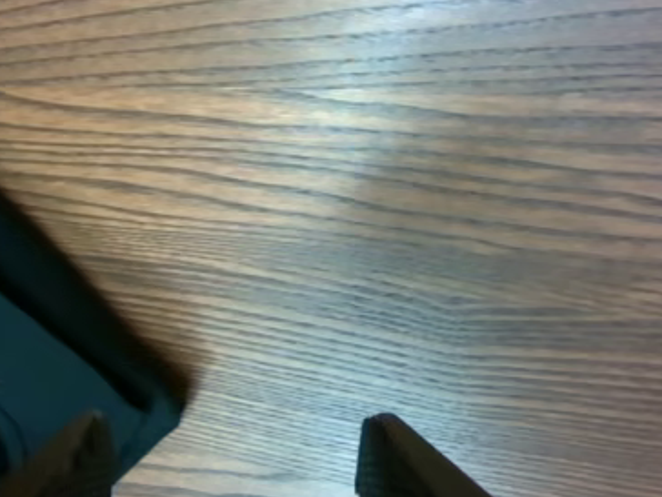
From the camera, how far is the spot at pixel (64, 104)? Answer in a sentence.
Its depth is about 23.2 cm.
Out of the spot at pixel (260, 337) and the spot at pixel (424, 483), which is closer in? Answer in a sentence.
The closer one is the spot at pixel (424, 483).
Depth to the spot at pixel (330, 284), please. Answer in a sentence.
That's 23.5 cm.
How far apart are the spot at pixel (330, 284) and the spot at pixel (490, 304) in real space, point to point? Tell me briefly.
Roughly 5.8 cm in a straight line.
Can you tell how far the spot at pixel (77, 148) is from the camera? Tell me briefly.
Maybe 23.7 cm.
